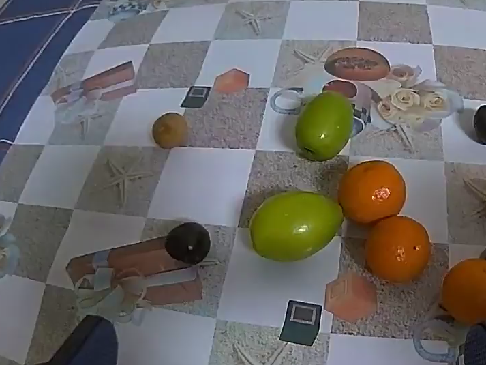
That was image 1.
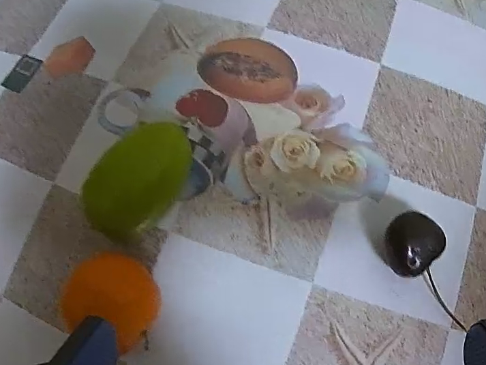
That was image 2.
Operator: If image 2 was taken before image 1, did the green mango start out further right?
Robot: no
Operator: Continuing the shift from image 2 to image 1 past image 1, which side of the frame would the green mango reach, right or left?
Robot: right
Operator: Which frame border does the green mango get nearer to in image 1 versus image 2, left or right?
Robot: right
